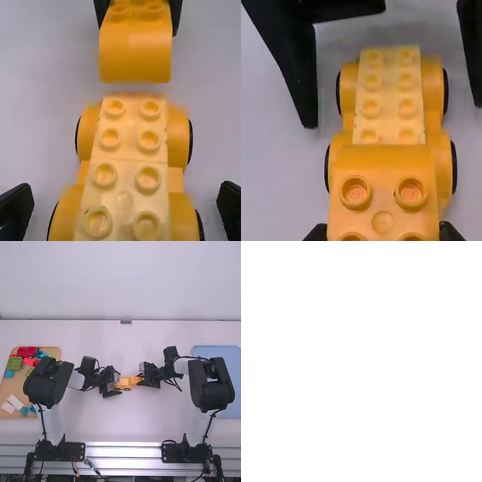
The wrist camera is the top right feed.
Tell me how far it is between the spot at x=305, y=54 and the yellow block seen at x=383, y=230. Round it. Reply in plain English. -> Roughly 5 in.
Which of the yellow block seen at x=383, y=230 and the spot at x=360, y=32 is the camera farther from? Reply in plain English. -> That's the spot at x=360, y=32.
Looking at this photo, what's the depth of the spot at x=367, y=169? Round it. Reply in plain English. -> I'd estimate 4 in.
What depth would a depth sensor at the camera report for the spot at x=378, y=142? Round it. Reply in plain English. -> It's 5 in away.
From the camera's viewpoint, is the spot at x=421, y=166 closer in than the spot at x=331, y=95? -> yes
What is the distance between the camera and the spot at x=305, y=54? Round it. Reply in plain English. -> It's 7 in away.
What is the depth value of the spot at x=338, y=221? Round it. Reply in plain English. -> Roughly 3 in.
